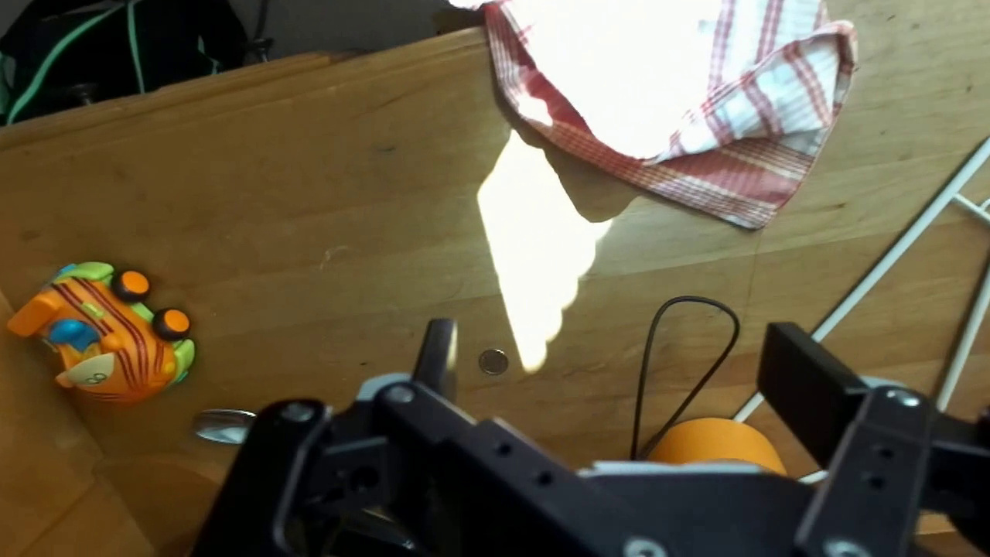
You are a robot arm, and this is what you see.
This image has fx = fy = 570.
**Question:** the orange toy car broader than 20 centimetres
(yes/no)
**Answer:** no

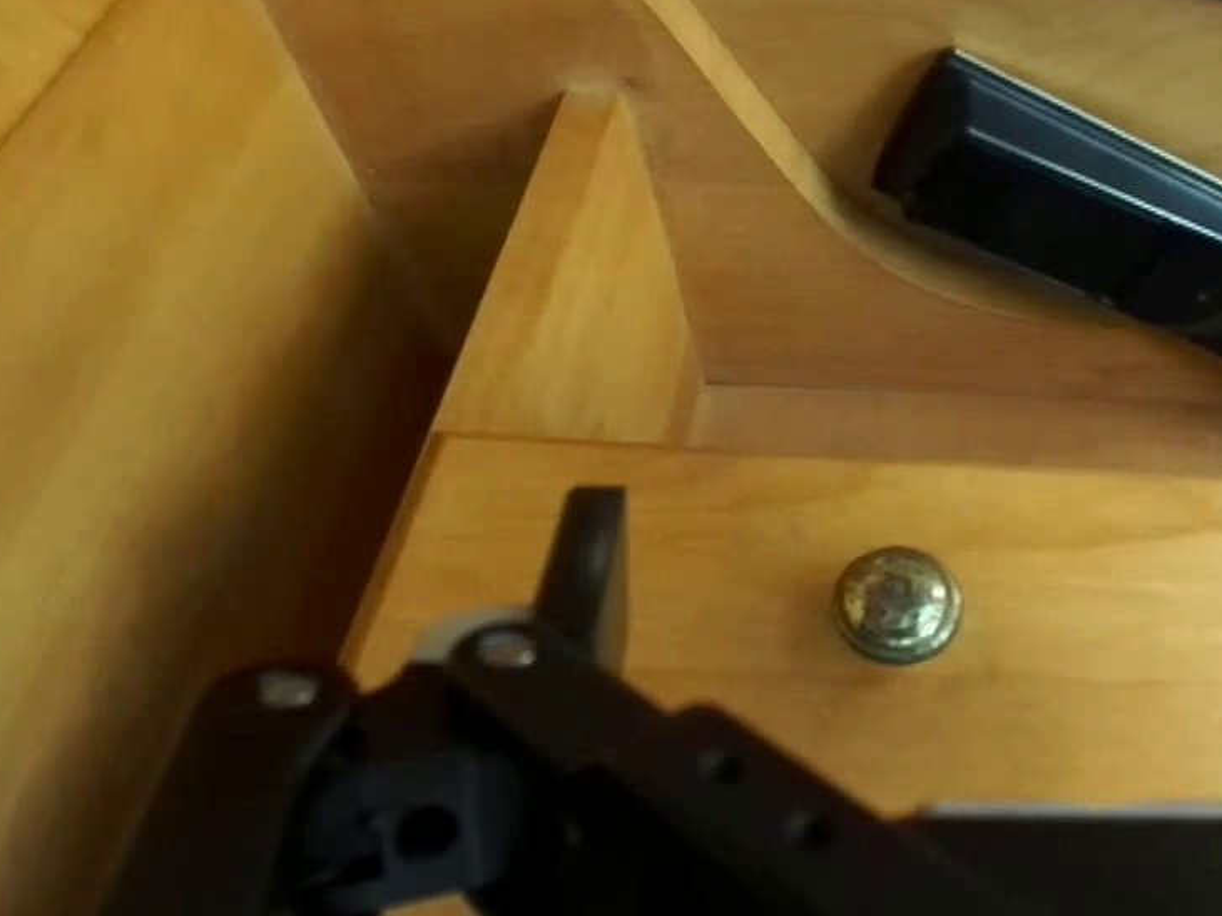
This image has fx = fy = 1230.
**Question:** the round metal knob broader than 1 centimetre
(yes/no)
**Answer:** yes

